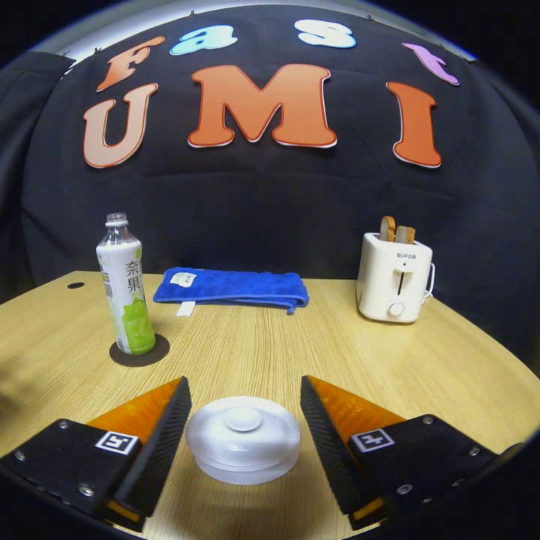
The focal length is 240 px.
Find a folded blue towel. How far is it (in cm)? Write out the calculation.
Position in the image: (231, 287)
Opposite edges: (162, 282), (308, 294)
Size in pixels = √((308 − 162)² + (294 − 282)²) = 146 px
Actual size ≈ 36.0 cm
Distance = focal length × actual size / size in pixels = 240 × 36.0 / 146 = 59.2 cm
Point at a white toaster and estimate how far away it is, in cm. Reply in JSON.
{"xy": [394, 277], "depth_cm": 37.6}
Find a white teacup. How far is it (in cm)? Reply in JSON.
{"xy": [244, 442], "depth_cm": 12.0}
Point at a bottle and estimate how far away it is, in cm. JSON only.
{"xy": [125, 289], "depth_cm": 27.5}
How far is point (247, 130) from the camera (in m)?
0.506
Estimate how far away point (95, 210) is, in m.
0.612
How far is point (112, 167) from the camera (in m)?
0.568
